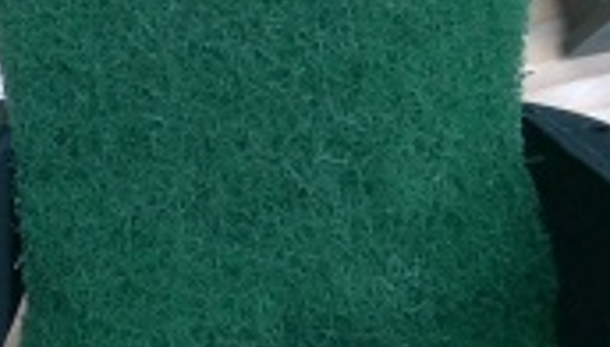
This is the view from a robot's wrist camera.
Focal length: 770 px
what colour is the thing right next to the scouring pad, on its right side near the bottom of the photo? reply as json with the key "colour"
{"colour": "black"}
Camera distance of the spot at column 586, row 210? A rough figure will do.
Somewhere near 0.08 metres.
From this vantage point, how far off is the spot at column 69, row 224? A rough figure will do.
It's 0.07 metres away.
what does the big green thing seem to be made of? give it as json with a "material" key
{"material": "coarse synthetic fibers"}
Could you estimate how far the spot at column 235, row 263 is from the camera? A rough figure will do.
0.07 metres or so.
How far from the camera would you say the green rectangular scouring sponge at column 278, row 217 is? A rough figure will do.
It's about 0.07 metres away.
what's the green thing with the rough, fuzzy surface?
a scouring pad
